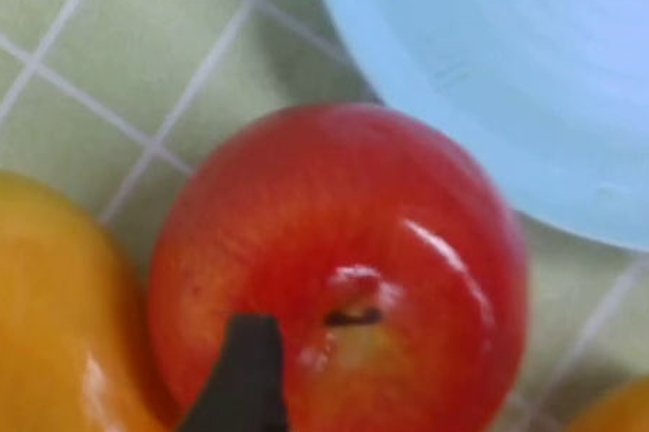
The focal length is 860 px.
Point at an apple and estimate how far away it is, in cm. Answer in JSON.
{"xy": [339, 219], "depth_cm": 15.4}
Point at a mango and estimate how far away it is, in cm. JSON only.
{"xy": [35, 401], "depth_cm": 18.4}
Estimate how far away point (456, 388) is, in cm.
15.6
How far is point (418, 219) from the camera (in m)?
0.153
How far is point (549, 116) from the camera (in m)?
0.216
